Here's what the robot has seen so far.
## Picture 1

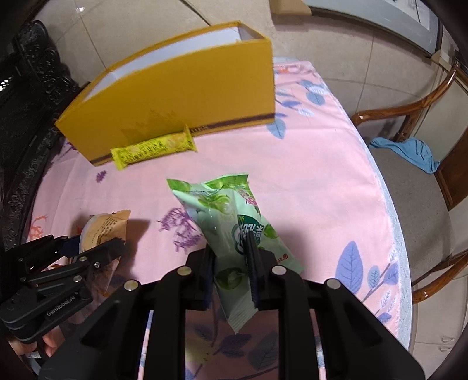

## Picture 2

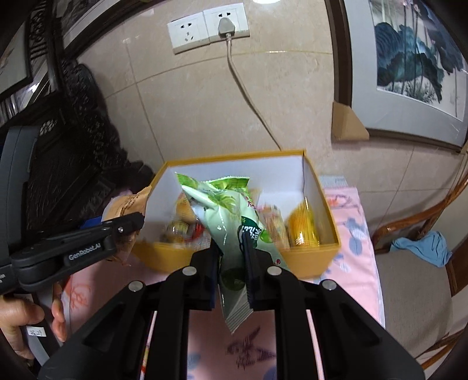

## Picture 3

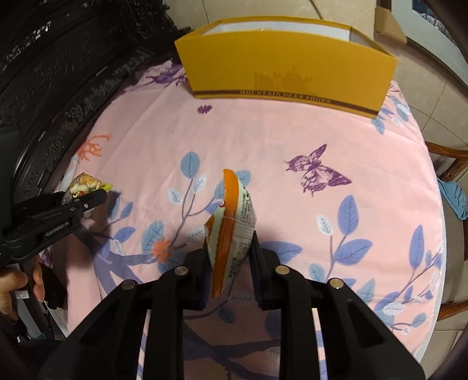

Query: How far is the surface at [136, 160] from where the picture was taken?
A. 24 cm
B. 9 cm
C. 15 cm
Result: A.
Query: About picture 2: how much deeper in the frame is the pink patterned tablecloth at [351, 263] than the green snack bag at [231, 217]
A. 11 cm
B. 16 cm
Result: B.
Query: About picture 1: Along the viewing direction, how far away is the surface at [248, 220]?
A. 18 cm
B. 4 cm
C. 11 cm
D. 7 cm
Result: C.
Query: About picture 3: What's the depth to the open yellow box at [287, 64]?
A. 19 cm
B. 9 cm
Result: A.
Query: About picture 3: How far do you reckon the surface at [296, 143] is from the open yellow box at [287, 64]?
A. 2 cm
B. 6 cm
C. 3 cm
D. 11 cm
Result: D.
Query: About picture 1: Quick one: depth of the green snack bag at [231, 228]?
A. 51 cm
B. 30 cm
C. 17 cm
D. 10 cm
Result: D.
